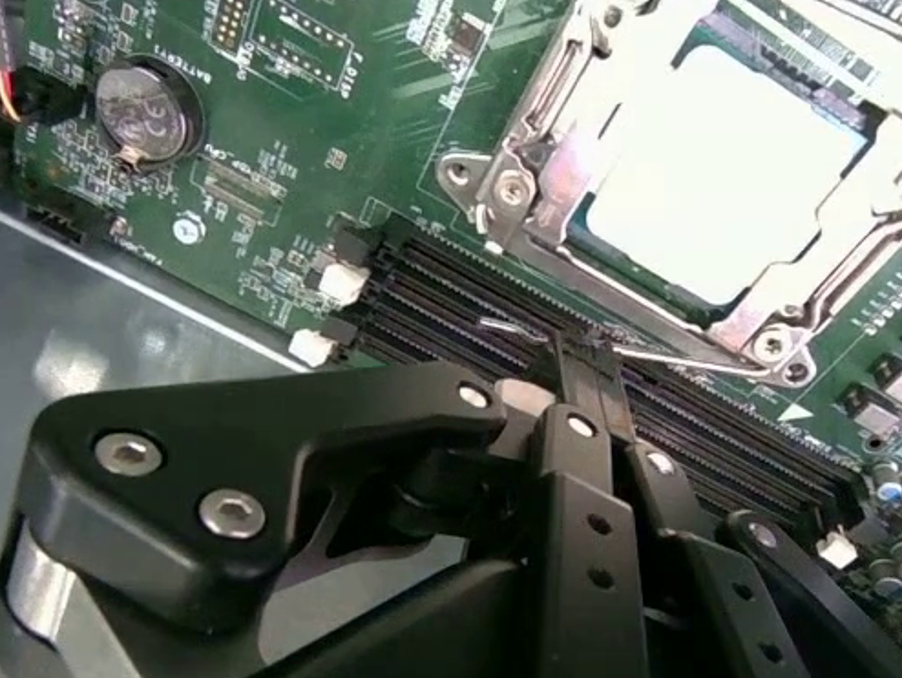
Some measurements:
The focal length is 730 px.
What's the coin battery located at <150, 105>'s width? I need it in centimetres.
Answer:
2.4
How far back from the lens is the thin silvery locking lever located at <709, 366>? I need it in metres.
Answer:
0.179
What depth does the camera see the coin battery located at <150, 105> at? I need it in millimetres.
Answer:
155
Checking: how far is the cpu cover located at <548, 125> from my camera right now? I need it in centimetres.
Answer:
14.6
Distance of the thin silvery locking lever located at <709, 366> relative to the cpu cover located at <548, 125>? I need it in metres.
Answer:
0.071
